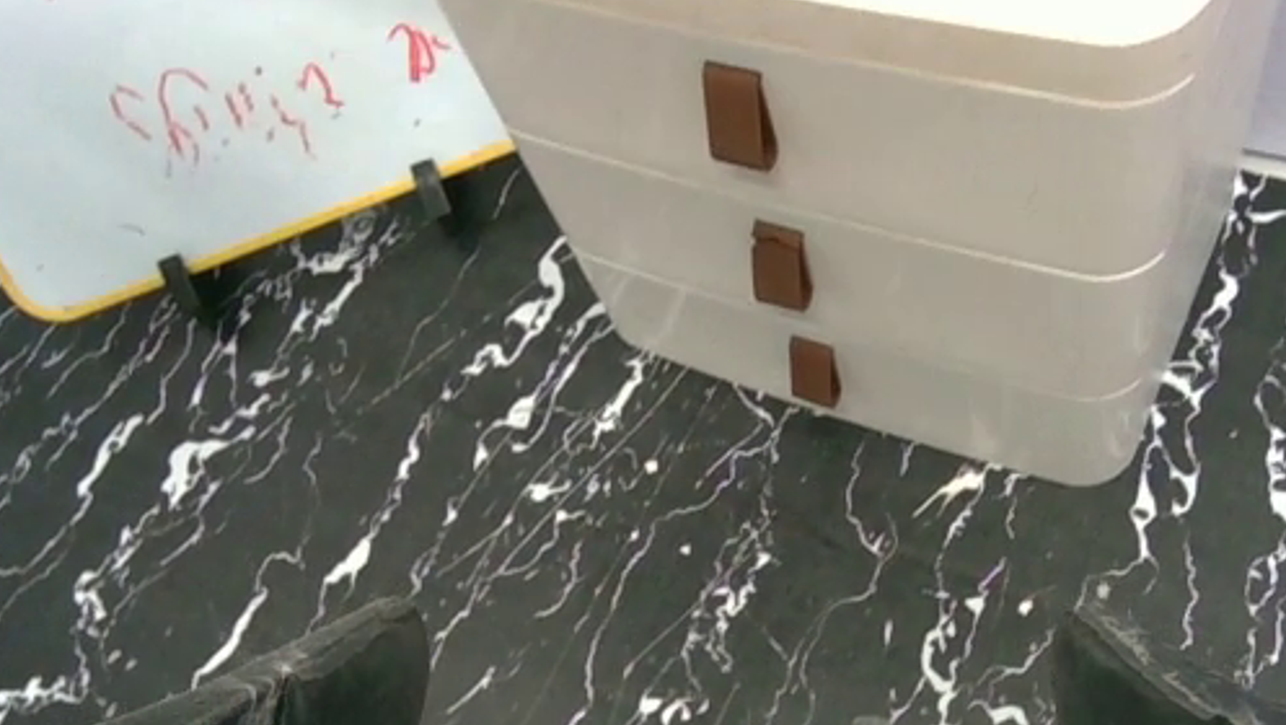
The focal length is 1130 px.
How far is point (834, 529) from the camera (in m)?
0.51
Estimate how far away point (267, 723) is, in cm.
10.4
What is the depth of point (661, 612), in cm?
50.9
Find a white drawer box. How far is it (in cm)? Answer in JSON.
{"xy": [1067, 441], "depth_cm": 46.7}
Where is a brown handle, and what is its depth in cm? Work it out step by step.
Location: (738, 125)
Edge pixels: (735, 68), (743, 164)
Apparent span = sqrt((743 - 735)**2 + (164 - 68)**2) = 96 px
Actual span ~ 3.2 cm
Depth = focal length * actual span / apparent span = 1130 * 3.2 / 96 = 37.7 cm
